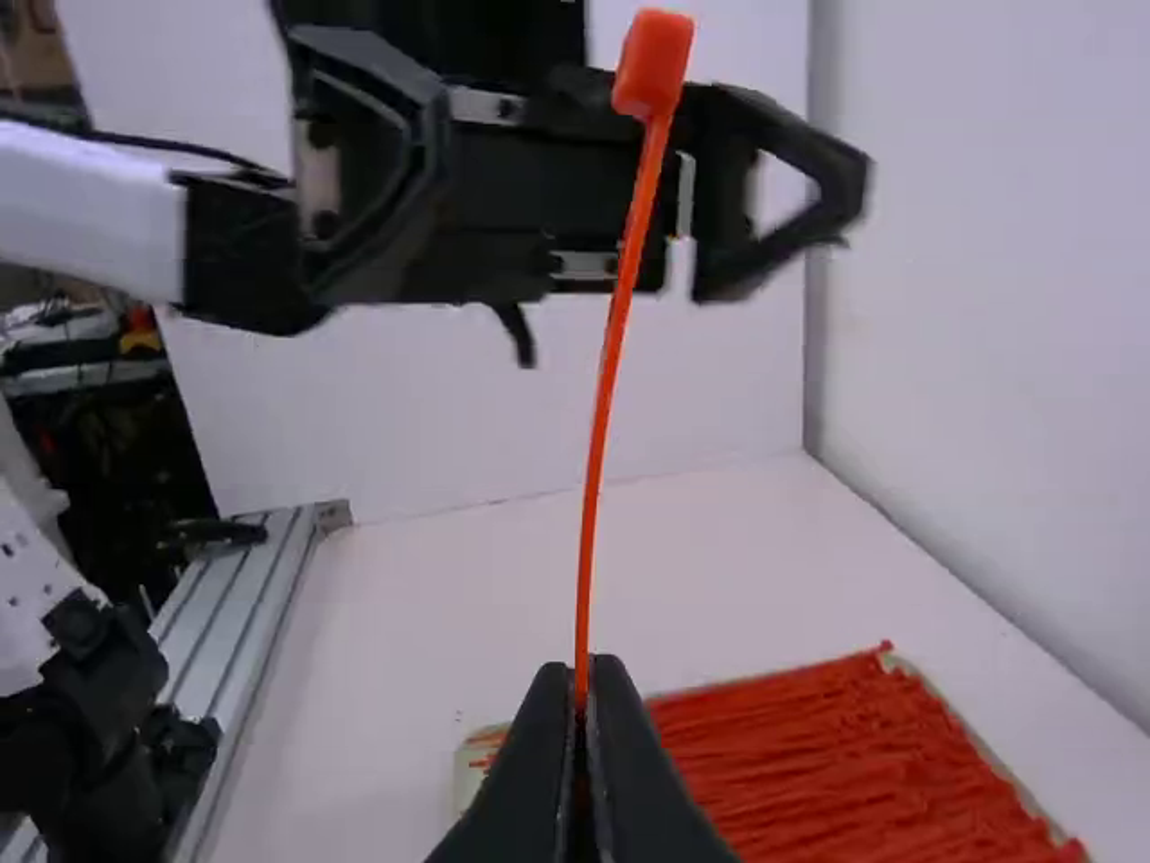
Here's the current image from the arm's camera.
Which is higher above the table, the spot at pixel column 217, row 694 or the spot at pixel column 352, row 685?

the spot at pixel column 217, row 694

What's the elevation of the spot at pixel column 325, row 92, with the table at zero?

43.9 cm

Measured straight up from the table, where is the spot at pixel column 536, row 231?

39.9 cm

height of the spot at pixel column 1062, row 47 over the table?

45.7 cm

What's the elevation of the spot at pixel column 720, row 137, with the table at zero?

42.0 cm

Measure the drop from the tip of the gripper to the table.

35.4 cm

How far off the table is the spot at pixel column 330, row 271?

39.9 cm

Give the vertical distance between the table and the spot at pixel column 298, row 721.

0.0 cm

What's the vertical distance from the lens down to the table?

42.3 cm

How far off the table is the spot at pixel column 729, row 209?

40.0 cm

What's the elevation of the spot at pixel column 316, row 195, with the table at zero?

41.6 cm

